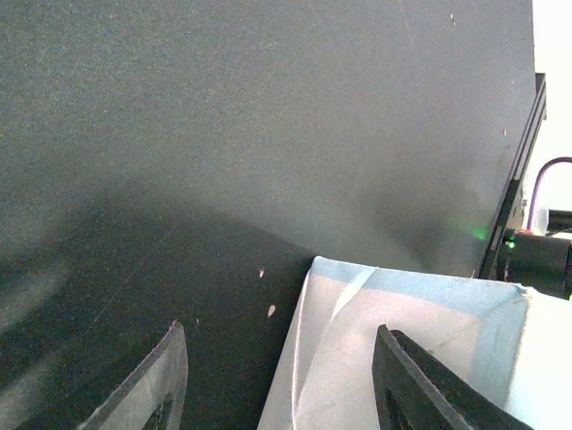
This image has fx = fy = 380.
The depth of the point at (249, 43) is 12.9 cm.
In the depth comparison of the point at (275, 280) and the point at (89, 296), the closer one is the point at (89, 296).
Along the camera's viewing axis, the point at (541, 98) is 52.0 cm out.
The camera depth at the point at (447, 409) is 5.7 cm.
The actual distance between the point at (541, 98) and the point at (89, 296) is close to 60.8 cm.
In this photo, of the point at (228, 194) and the point at (394, 197), the more distant one is the point at (394, 197).
The straight-line distance between the point at (228, 194) and the point at (447, 409) is 9.1 cm.
